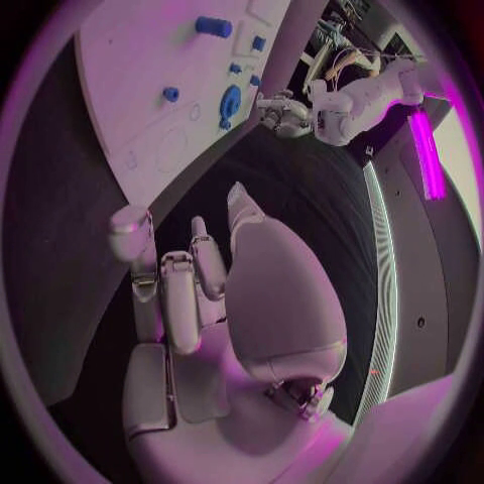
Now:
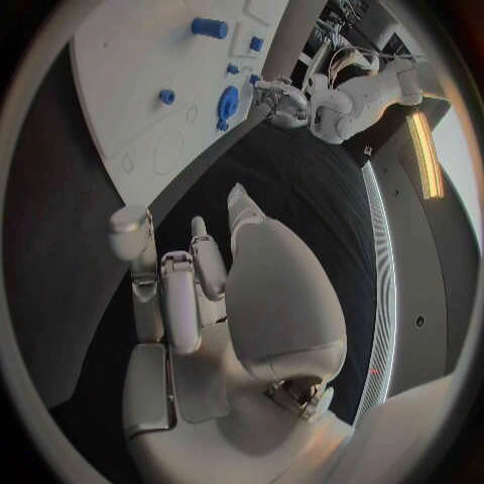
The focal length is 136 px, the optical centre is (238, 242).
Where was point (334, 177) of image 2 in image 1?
[335, 177]
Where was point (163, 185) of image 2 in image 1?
[166, 182]
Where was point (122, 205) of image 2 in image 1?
[125, 202]
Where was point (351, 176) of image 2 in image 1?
[352, 176]
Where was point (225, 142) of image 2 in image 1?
[227, 141]
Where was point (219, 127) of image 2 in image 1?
[221, 126]
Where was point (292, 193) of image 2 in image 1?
[293, 192]
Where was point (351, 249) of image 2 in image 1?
[352, 249]
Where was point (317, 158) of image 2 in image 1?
[318, 158]
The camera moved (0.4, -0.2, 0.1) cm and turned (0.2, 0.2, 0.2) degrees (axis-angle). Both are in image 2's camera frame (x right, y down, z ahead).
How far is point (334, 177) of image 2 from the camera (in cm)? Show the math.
Match in image 1: (335, 177)
Lens distortion: too large to triangulate
Estimated depth ≈ 122.1 cm
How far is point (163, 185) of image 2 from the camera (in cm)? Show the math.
Match in image 1: (166, 182)
Lens distortion: too large to triangulate
Estimated depth ≈ 21.5 cm
